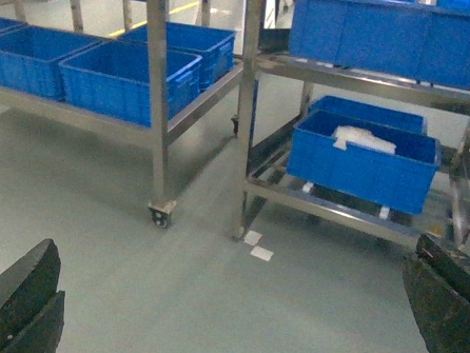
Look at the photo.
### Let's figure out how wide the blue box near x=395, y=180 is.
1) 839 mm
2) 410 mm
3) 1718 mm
2

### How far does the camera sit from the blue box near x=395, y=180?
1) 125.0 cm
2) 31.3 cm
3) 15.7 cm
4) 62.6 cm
1

